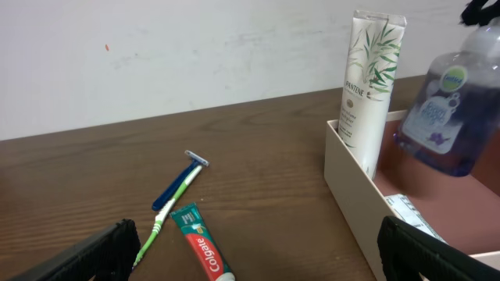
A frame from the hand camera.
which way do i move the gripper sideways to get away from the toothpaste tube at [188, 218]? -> right
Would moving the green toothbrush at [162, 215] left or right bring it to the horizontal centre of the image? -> right
